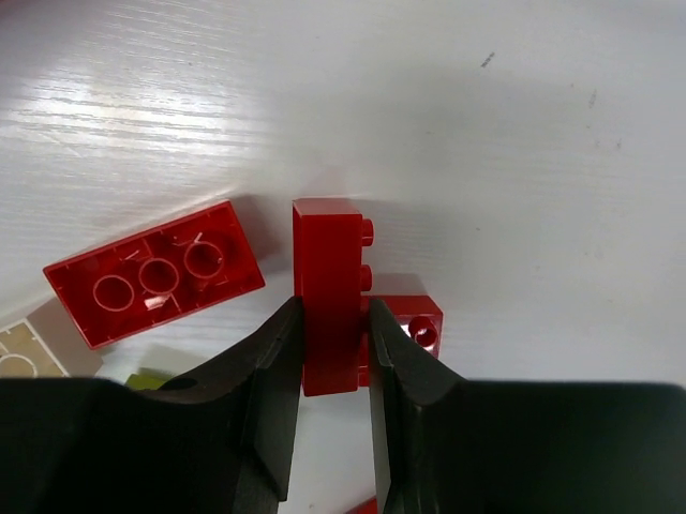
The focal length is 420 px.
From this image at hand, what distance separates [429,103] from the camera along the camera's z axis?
15.6 centimetres

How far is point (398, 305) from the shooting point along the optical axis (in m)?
0.17

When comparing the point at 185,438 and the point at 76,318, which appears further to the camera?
the point at 76,318

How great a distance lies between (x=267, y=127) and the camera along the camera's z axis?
15.0 centimetres

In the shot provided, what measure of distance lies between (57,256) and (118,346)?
41 millimetres

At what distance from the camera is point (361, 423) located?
0.19 meters

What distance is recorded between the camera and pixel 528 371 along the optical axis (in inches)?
7.67

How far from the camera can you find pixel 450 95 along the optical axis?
0.16 meters

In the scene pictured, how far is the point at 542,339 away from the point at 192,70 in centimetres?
18.1

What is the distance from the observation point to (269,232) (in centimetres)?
16.1

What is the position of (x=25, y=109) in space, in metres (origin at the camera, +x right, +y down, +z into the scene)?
(-0.109, -0.048, 0.138)

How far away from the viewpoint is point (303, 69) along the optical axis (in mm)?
147

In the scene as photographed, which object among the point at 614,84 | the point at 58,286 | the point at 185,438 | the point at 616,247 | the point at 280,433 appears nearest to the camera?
the point at 185,438

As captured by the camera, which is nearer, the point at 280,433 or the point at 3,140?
the point at 280,433

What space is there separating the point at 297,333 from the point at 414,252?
6.8 cm

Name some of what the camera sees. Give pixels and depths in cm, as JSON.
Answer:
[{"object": "small red brick", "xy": [416, 321], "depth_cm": 15.9}, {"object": "red lego", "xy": [330, 278], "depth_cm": 13.5}, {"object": "upturned red brick", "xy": [155, 273], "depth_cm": 14.0}]

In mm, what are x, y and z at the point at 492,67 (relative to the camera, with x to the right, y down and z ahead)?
(52, -69, 155)

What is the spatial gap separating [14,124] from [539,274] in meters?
0.20
